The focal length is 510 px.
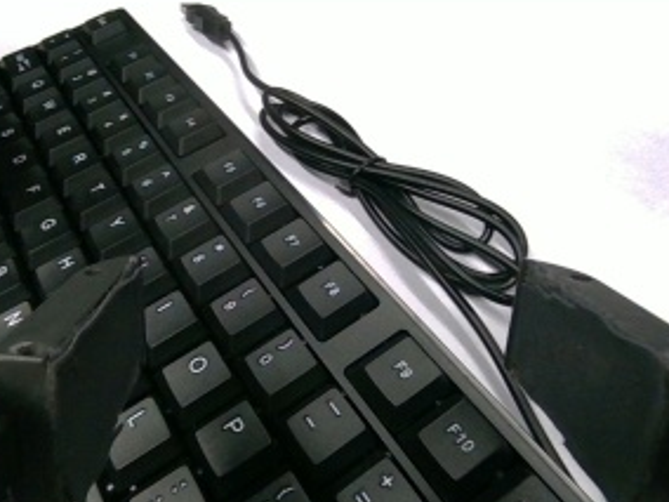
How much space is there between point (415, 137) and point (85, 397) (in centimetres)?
16.6

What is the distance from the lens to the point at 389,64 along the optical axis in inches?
9.26

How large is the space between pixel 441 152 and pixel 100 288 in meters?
0.152

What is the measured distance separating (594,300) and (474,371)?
72mm

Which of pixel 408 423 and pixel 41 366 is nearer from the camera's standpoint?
pixel 41 366

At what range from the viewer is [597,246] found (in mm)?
172

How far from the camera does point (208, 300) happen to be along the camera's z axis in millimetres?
141

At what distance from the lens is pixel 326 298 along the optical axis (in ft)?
0.445

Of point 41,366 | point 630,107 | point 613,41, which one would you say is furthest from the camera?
point 613,41

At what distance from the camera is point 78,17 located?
26.8 centimetres

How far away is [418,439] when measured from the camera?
115 millimetres

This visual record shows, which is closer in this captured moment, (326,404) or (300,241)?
(326,404)

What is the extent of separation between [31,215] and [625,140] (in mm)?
214

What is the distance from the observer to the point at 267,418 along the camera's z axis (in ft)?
0.402

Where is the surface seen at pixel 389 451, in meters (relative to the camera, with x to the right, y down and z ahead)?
(0.012, 0.044, 0.116)

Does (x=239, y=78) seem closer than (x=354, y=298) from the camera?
No

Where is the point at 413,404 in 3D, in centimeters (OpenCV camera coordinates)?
(1.8, 3.5, 12.0)

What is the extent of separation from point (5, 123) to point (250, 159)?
0.342 ft

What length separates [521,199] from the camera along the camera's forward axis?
0.185 metres

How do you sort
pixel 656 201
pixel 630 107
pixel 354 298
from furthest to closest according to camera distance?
1. pixel 630 107
2. pixel 656 201
3. pixel 354 298

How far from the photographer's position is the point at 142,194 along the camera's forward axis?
16.0cm

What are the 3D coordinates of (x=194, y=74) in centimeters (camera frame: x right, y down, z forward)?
(-6.6, -8.4, 23.6)

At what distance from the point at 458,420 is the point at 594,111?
15.3 centimetres
